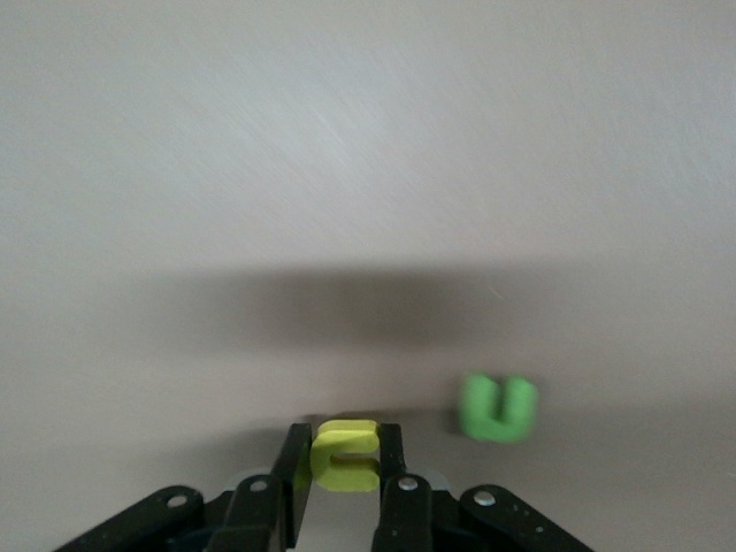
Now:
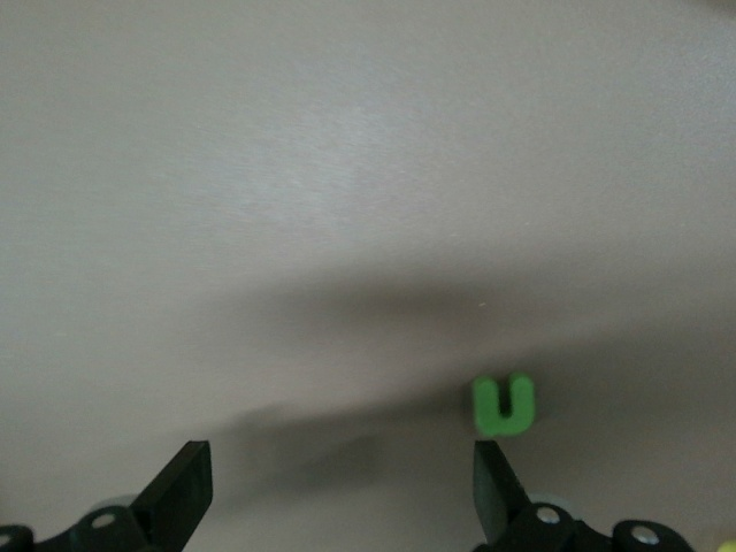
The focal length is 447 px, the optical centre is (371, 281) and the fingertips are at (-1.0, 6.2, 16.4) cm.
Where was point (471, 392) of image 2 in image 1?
[463, 388]
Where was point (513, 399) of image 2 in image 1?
[508, 402]
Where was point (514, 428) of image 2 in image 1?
[508, 436]
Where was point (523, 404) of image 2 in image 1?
[520, 409]
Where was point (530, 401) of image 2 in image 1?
[529, 408]
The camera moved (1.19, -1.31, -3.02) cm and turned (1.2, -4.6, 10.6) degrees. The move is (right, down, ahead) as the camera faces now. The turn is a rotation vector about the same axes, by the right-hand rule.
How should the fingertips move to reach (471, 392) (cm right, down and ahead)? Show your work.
In image 1: (463, 388)
Lens distortion: small
Without the rotation = (463, 388) rotated by (-1.2, 4.6, -10.6) degrees = (521, 378)
Shift in x = 521 - 471 = 50 px
Pixels from centre = 521 - 371 = 150 px
Depth = (focal length * move right - pixels from centre * move ahead) / shift = (447 * 1.19 - 150 * (-3.02)) / 50 = (531.93 - (-453)) / 50 = 984.93 / 50 = 19.7 cm
Right of the camera = (x - centre x) * depth / focal length = (471 - 371) * 19.7 / 447 = 4.4 cm
Down from the camera = (y - centre y) * depth / focal length = (392 - 281) * 19.7 / 447 = 4.9 cm
From the fingertips = (right, down, depth) - fingertips = (4.4, 4.9, 19.7) - (-1.0, 6.2, 16.4) = (5.4, -1.3, 3.3) cm
Would the fingertips close on that exact spot? no
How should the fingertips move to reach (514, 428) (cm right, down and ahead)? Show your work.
In image 1: (508, 436)
Lens distortion: small
Without the rotation = (508, 436) rotated by (-1.2, 4.6, -10.6) degrees = (578, 419)
Shift in x = 578 - 514 = 64 px
Pixels from centre = 578 - 371 = 207 px
Depth = (focal length * move right - pixels from centre * move ahead) / shift = (447 * 1.19 - 207 * (-3.02)) / 64 = (531.93 - (-625.14)) / 64 = 1157.07 / 64 = 18.1 cm
Right of the camera = (x - centre x) * depth / focal length = (514 - 371) * 18.1 / 447 = 5.8 cm
Down from the camera = (y - centre y) * depth / focal length = (428 - 281) * 18.1 / 447 = 6.0 cm
From the fingertips = (right, down, depth) - fingertips = (5.8, 6.0, 18.1) - (-1.0, 6.2, 16.4) = (6.8, -0.2, 1.7) cm
Would the fingertips close on that exact spot? no
